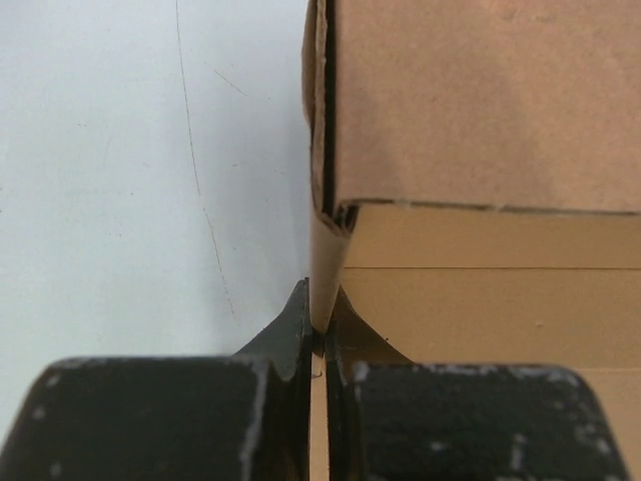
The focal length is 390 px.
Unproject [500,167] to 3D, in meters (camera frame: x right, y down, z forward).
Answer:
(0.028, -0.012, 0.062)

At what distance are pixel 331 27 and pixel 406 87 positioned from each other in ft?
0.060

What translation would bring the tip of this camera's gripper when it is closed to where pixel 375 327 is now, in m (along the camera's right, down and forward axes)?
(0.031, 0.030, 0.077)

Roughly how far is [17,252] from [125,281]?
0.061m

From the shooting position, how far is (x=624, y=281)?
23.9cm

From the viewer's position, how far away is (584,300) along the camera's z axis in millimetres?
236

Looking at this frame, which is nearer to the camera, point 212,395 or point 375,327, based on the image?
point 212,395

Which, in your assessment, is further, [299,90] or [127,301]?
[299,90]

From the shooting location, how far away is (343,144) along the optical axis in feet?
0.198

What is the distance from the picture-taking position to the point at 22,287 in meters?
0.214

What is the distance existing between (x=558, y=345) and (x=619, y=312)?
0.148ft

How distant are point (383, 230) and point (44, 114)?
209 millimetres

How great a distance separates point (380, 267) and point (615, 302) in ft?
0.483

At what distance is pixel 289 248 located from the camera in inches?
9.23

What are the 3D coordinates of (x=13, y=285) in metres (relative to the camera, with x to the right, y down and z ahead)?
(-0.172, 0.023, 0.214)

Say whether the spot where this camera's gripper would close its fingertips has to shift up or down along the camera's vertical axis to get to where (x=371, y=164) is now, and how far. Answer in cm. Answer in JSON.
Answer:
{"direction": "up", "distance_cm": 3.0}

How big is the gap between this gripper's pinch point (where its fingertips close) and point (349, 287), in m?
0.081

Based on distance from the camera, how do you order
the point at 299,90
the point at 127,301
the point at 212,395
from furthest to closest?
the point at 299,90
the point at 127,301
the point at 212,395

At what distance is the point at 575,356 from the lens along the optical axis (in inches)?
9.08

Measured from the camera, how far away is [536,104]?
0.066 metres

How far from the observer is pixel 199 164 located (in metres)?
0.235

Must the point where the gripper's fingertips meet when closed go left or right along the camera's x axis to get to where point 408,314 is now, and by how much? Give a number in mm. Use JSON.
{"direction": "right", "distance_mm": 51}

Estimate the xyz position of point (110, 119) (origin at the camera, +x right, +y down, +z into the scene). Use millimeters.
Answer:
(-128, -74, 233)

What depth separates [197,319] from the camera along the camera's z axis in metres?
0.223

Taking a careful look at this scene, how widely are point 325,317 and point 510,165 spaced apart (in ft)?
0.190

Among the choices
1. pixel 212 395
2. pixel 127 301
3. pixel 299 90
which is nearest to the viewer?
pixel 212 395

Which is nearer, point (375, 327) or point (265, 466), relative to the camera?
point (265, 466)
